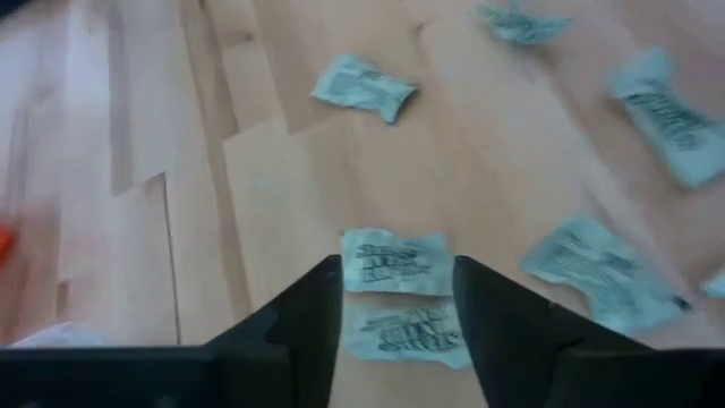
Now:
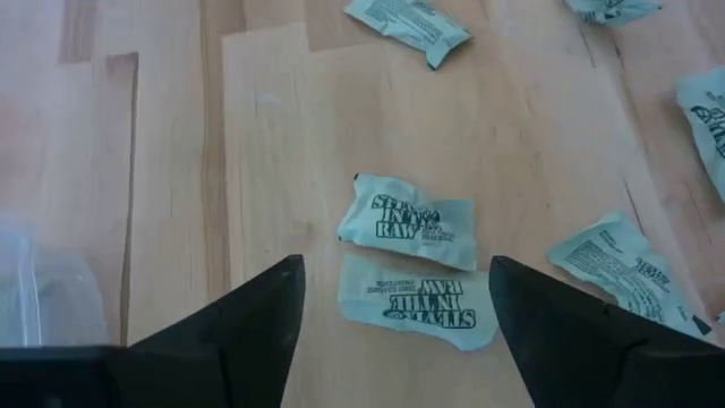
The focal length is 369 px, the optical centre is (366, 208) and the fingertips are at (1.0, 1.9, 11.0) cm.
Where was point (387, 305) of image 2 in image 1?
[378, 340]
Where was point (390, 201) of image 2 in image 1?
[369, 248]
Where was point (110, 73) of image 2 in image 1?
[148, 193]
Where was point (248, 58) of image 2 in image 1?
[245, 154]
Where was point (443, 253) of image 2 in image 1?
[421, 285]
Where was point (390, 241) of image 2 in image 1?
[375, 284]
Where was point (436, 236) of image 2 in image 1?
[413, 271]
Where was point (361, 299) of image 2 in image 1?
[358, 339]
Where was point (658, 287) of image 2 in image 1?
[626, 276]
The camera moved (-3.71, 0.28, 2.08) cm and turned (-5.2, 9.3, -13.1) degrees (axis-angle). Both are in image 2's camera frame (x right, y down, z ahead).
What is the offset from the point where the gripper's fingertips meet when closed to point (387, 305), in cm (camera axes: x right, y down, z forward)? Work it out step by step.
Match in image 1: (378, 340)
Lens distortion: small
With the camera's turn undone = (378, 340) rotated by (5.2, -9.3, 13.1) degrees = (293, 298)
Parallax in x = 293 - 387 = -94 px
Pixels from centre = 293 - 366 = -73 px
Depth = (focal length · move right - pixels from centre · move ahead) / parallax = (369 · (-3.71) - (-73) · 2.08) / (-94) = (-1368.99 - (-151.84)) / (-94) = -1217.15 / (-94) = 12.9 cm
Right of the camera = (x - centre x) · depth / focal length = (387 - 366) · 12.9 / 369 = 0.7 cm
Down from the camera = (y - centre y) · depth / focal length = (305 - 208) · 12.9 / 369 = 3.4 cm
Offset = (right, down, depth) - fingertips = (0.7, 3.4, 12.9) - (1.0, 1.9, 11.0) = (-0.3, 1.5, 1.9) cm
Would closing now pinch that exact spot? no
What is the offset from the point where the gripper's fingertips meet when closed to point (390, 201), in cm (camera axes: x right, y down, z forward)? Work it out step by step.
Match in image 1: (369, 248)
Lens distortion: small
With the camera's turn undone = (369, 248) rotated by (5.2, -9.3, 13.1) degrees = (304, 208)
Parallax in x = 304 - 390 = -86 px
Pixels from centre = 304 - 366 = -62 px
Depth = (focal length · move right - pixels from centre · move ahead) / parallax = (369 · (-3.71) - (-62) · 2.08) / (-86) = (-1368.99 - (-128.96)) / (-86) = -1240.03 / (-86) = 14.4 cm
Right of the camera = (x - centre x) · depth / focal length = (390 - 366) · 14.4 / 369 = 0.9 cm
Down from the camera = (y - centre y) · depth / focal length = (201 - 208) · 14.4 / 369 = -0.3 cm
Offset = (right, down, depth) - fingertips = (0.9, -0.3, 14.4) - (1.0, 1.9, 11.0) = (-0.1, -2.2, 3.4) cm
Would closing now pinch that exact spot? no
